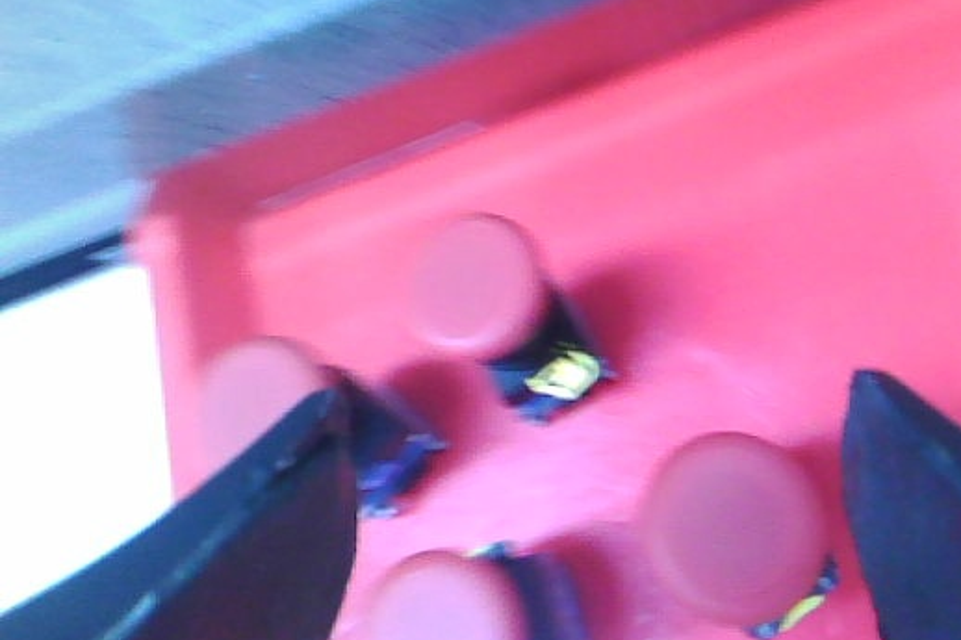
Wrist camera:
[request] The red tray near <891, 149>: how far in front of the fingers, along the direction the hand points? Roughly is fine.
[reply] 0.18 meters.
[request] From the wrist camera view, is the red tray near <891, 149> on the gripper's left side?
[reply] No.
